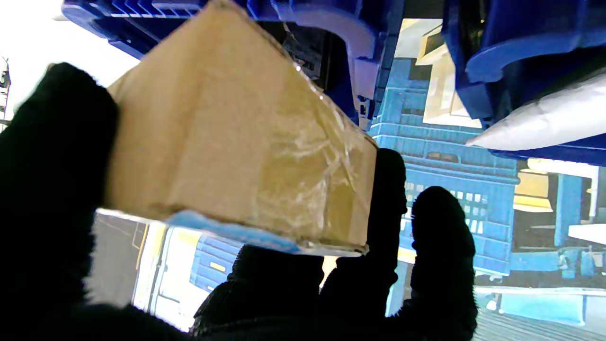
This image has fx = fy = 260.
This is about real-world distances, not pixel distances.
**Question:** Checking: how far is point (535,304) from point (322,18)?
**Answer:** distance from point (535,304) to point (322,18) is roughly 14.3 inches

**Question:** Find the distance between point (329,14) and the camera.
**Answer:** Measured from the camera, point (329,14) is 4.3 inches away.

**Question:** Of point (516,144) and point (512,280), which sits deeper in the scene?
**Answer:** Ranking point (516,144) and point (512,280) by depth, the farther comes out as point (512,280).

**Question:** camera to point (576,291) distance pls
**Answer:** The image puts point (576,291) at a depth of 10.4 inches.

